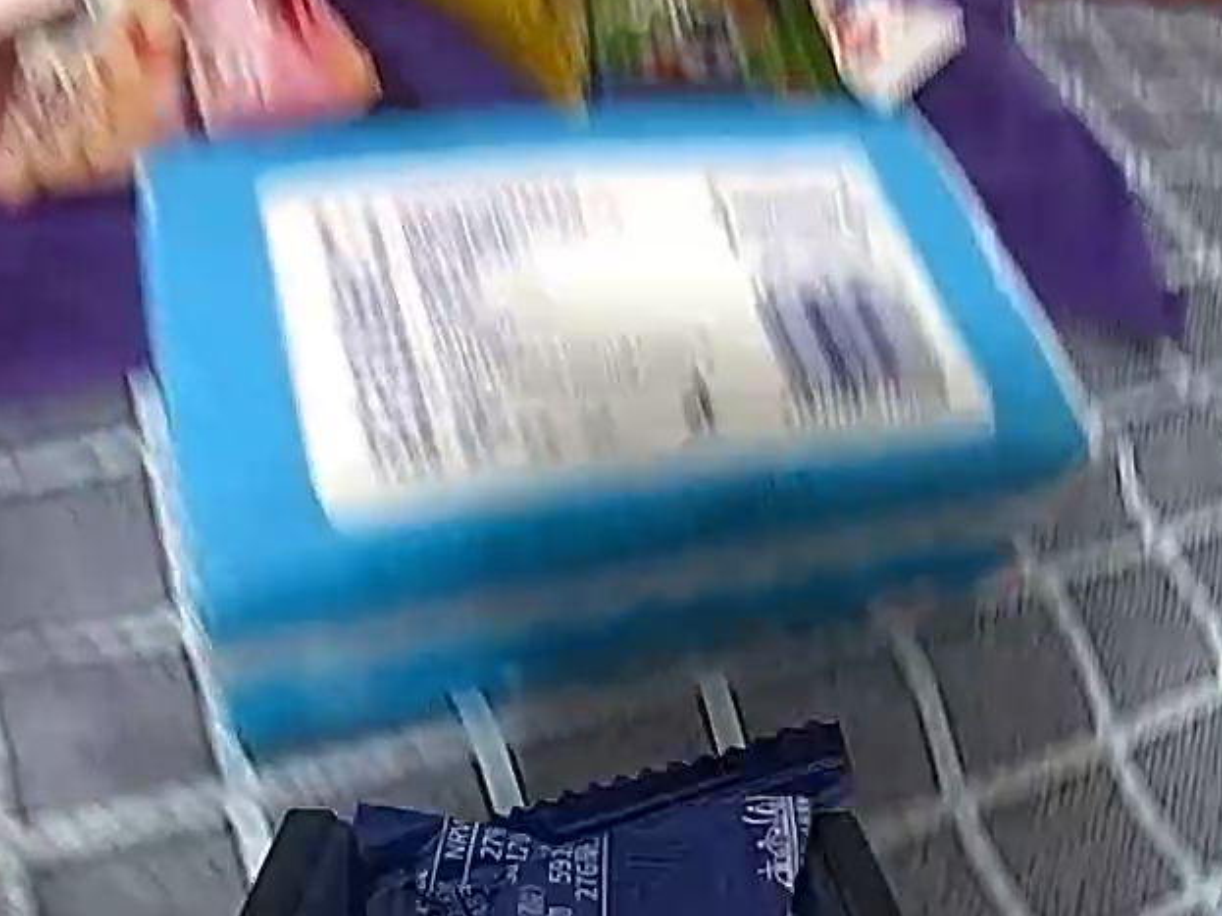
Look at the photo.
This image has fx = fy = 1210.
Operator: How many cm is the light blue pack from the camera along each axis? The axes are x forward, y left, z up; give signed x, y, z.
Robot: (17.8, 0.8, 2.0)
